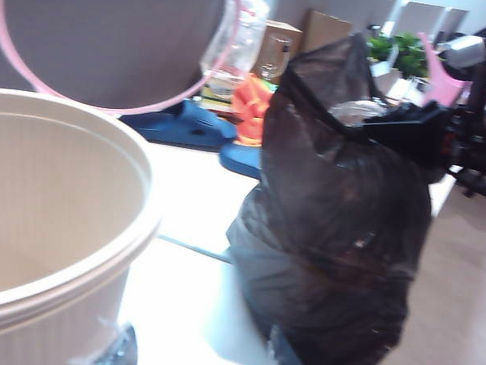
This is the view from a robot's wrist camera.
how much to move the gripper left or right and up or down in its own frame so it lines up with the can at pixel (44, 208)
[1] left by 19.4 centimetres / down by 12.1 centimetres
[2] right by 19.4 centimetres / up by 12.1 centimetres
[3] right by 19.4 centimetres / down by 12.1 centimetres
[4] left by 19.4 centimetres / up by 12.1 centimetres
1
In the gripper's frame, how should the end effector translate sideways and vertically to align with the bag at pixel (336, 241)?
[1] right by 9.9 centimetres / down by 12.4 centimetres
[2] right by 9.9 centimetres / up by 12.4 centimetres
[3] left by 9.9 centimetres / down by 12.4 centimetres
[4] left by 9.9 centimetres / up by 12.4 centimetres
1
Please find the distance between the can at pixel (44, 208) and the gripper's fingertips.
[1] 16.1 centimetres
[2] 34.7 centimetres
2
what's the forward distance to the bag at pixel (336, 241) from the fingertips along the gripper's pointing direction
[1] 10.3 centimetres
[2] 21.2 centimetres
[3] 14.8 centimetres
2
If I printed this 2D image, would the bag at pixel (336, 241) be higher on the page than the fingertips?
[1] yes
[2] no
1
